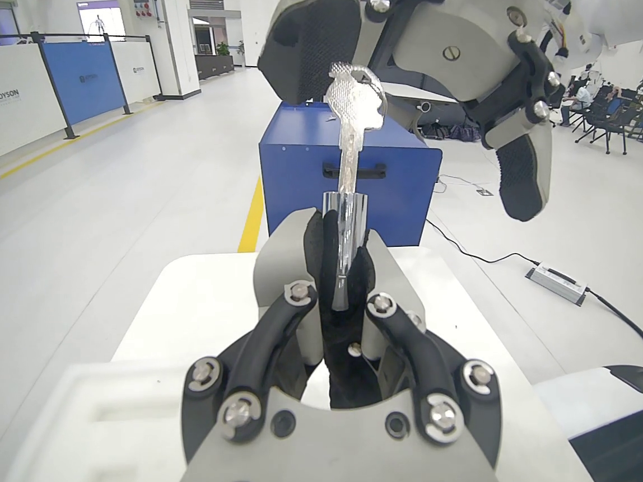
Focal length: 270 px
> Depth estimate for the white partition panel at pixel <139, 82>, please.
4419 mm
